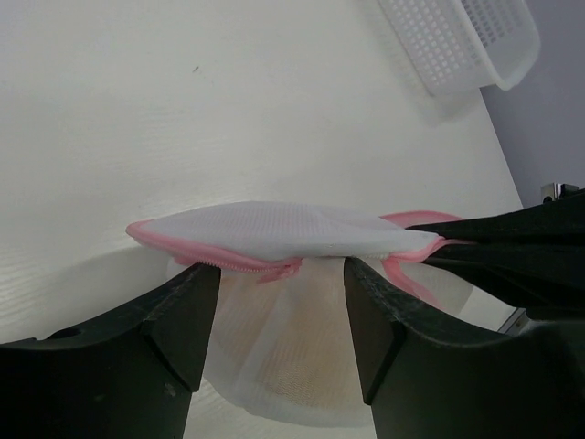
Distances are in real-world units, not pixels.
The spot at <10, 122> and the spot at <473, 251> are 11.1 inches apart.
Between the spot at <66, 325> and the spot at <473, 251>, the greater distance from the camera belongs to the spot at <66, 325>.
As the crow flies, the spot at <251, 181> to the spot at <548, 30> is 24.9 inches.
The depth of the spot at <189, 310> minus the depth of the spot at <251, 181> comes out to -8.7 inches.
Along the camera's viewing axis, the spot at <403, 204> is 17.9 inches out.
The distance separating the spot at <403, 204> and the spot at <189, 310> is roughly 15.4 inches.
